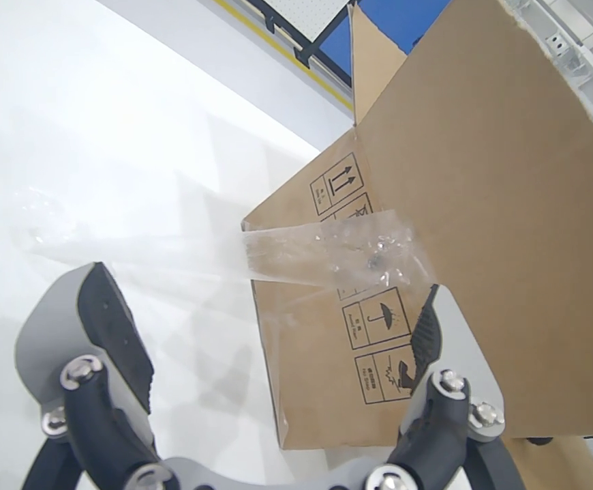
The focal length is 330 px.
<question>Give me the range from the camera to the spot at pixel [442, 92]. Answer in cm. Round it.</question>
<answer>19</answer>
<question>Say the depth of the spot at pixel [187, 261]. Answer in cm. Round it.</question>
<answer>30</answer>
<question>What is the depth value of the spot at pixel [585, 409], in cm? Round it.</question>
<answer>13</answer>
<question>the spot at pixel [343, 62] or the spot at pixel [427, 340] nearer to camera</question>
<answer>spot at pixel [427, 340]</answer>
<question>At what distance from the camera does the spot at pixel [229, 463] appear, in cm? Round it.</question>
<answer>23</answer>
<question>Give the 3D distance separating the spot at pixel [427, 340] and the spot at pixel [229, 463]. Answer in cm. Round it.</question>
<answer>21</answer>
